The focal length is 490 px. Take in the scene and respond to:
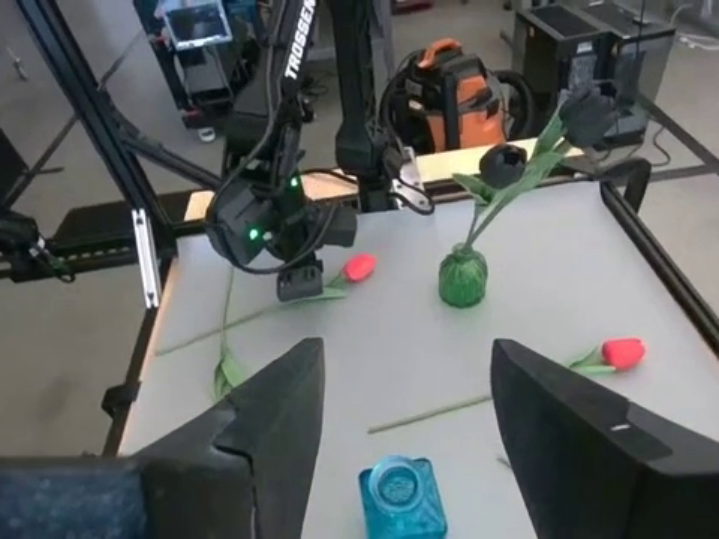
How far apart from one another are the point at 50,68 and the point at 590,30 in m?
2.166

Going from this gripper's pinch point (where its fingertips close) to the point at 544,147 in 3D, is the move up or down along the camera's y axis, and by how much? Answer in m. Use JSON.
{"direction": "up", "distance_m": 0.131}

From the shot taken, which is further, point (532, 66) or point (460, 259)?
point (532, 66)

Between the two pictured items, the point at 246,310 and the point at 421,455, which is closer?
the point at 421,455

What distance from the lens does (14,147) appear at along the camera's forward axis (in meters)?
2.868

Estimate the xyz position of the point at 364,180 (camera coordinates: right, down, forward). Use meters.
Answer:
(0.008, -0.141, 0.766)

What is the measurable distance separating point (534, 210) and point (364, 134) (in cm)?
30.3

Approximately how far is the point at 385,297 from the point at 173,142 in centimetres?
258.8

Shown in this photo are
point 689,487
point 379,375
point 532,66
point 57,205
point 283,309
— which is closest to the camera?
point 689,487

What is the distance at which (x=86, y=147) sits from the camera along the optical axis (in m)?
3.058

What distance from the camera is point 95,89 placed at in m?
0.625

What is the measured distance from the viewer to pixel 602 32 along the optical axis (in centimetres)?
203.8

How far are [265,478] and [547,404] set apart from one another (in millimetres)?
46

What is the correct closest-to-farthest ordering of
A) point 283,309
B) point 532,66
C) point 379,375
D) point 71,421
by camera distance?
point 379,375
point 283,309
point 71,421
point 532,66

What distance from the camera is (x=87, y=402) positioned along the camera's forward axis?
162.7 centimetres

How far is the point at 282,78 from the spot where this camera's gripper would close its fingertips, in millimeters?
448

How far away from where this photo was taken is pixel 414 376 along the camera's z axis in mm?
593

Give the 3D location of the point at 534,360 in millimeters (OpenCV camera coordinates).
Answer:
(34, 17, 92)

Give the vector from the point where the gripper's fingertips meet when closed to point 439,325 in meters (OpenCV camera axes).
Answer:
(0.095, 0.055, 0.534)

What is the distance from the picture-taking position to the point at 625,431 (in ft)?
0.212

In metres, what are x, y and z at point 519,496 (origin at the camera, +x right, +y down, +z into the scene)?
(0.160, 0.228, 0.479)

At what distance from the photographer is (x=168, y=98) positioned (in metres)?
3.345

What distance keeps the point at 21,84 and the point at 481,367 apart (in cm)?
450.8

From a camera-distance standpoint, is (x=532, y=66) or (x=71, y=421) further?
(x=532, y=66)

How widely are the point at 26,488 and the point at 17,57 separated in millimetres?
4900

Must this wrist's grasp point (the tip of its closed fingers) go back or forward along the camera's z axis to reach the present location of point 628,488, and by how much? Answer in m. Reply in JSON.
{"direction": "back", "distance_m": 0.050}

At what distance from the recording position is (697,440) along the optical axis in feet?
0.207
